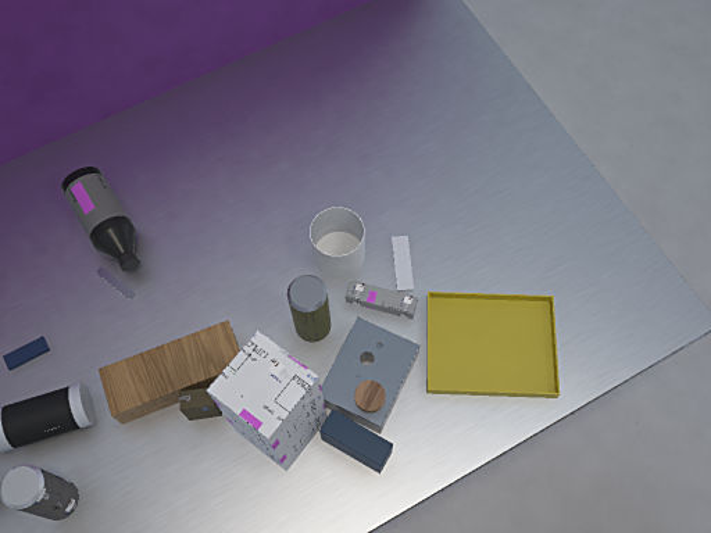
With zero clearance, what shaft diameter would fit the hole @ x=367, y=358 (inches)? 0.8
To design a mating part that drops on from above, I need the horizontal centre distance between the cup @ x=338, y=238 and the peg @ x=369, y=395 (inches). 9.4
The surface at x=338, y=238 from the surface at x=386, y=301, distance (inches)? 5.4
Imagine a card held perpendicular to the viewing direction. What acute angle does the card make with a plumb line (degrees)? 66
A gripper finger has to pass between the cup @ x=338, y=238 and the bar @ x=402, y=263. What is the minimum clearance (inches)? 1.7
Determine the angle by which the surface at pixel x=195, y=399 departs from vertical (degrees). 89
